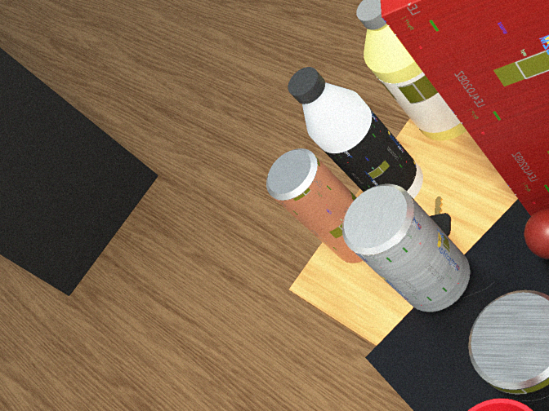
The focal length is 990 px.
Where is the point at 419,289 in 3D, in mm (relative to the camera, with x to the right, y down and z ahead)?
(123, 72, 840)

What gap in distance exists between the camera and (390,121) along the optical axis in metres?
2.076

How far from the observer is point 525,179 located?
0.822 meters

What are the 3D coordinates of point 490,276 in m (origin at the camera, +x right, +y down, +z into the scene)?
(0.189, 0.063, 0.863)

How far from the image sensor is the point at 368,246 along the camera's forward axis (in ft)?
2.608

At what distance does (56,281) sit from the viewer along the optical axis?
2329 millimetres

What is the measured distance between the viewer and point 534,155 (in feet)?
2.604

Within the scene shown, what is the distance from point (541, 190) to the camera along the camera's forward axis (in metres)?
0.834

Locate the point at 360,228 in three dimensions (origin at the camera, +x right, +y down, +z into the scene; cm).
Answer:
(7.1, 1.9, 80.9)

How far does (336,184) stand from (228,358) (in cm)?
117.0

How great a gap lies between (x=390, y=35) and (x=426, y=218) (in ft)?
0.568

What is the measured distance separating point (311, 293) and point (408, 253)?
188 mm

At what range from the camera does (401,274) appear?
32.23 inches

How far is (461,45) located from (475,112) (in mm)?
76

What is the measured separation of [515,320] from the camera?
789 millimetres

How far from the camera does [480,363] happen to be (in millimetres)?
787
